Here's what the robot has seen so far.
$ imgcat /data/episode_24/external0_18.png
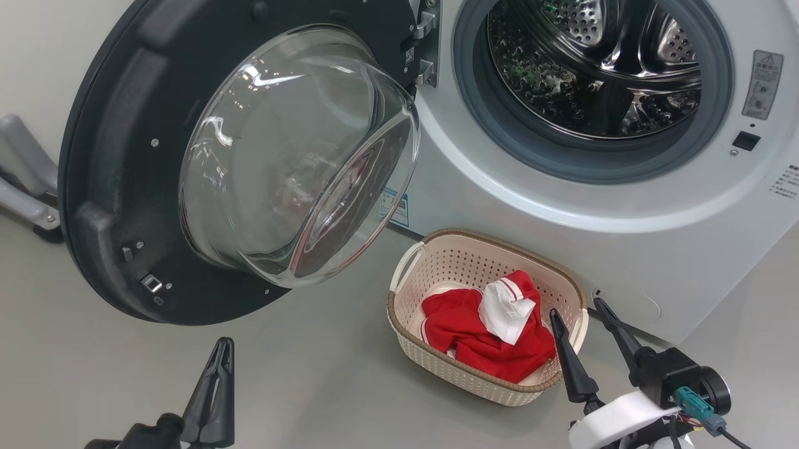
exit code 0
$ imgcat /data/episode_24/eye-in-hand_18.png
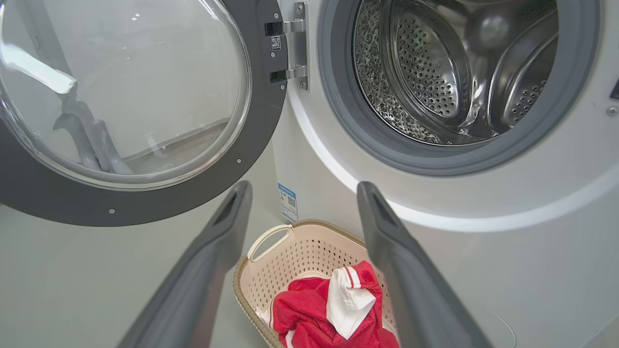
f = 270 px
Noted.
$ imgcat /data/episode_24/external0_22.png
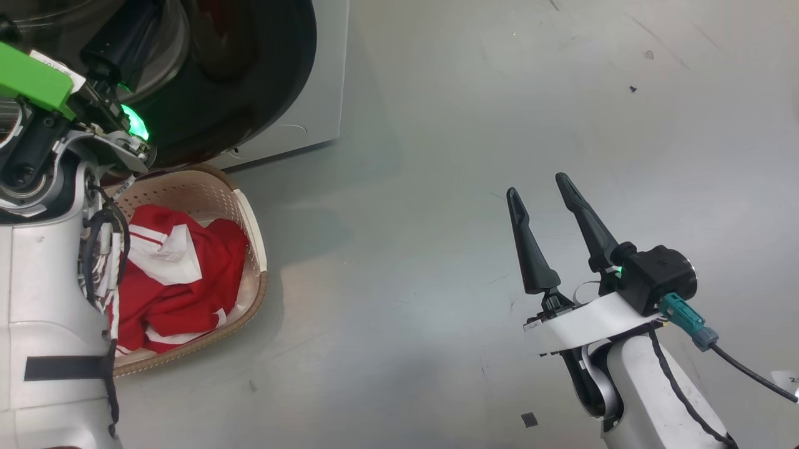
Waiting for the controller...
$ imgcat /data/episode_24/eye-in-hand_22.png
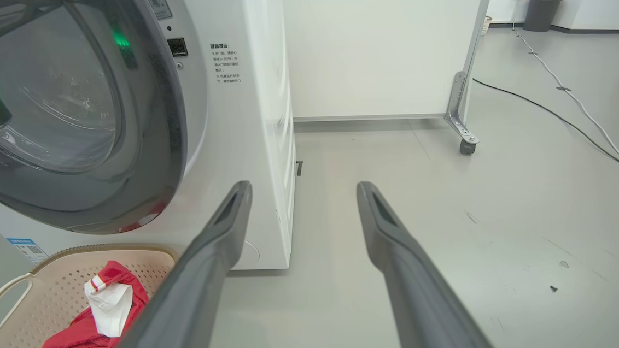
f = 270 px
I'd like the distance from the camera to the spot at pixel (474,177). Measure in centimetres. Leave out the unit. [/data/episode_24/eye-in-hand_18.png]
34.7
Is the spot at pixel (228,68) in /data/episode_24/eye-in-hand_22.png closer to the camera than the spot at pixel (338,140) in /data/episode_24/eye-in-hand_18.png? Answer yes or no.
Yes
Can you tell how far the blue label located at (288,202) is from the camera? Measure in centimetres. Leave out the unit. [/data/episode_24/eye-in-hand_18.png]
65.7
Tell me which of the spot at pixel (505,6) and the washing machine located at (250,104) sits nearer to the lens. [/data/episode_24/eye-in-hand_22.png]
washing machine located at (250,104)
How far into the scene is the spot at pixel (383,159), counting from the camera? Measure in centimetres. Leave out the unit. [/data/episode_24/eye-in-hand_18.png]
42.7
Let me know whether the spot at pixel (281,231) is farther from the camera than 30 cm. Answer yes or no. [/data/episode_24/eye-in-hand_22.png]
Yes
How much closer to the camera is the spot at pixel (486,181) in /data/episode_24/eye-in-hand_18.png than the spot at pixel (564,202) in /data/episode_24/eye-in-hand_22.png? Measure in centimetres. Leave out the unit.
37.8
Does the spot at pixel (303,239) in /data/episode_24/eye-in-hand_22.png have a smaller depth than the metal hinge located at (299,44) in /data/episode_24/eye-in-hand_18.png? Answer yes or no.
No
